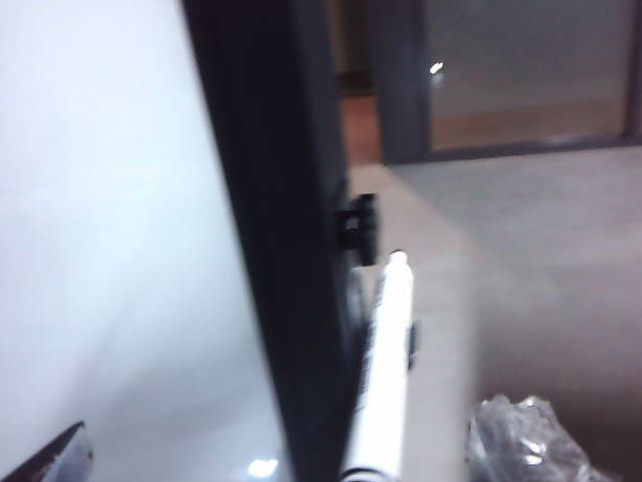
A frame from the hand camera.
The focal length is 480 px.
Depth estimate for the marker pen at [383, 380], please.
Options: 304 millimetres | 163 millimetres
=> 163 millimetres
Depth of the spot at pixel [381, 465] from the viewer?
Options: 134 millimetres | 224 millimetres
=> 134 millimetres
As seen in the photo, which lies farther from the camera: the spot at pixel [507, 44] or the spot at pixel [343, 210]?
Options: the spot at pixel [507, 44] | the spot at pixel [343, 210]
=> the spot at pixel [507, 44]
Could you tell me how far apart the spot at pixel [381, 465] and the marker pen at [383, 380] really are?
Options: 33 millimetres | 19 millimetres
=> 33 millimetres
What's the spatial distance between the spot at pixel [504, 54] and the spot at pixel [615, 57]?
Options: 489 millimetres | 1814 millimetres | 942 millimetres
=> 489 millimetres
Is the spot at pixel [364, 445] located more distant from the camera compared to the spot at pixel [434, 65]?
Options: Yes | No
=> No
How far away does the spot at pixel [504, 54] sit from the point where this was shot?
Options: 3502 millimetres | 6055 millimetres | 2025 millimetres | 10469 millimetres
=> 2025 millimetres
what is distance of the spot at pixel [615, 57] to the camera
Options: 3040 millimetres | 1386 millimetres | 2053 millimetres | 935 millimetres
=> 2053 millimetres
